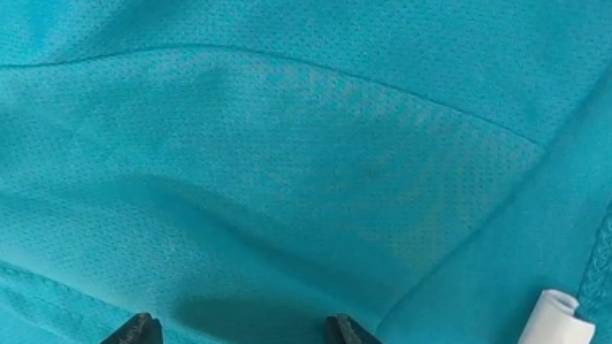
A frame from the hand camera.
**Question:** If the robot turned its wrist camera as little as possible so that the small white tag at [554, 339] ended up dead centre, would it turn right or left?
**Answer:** Right.

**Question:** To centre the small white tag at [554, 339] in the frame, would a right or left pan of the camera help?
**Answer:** Right.

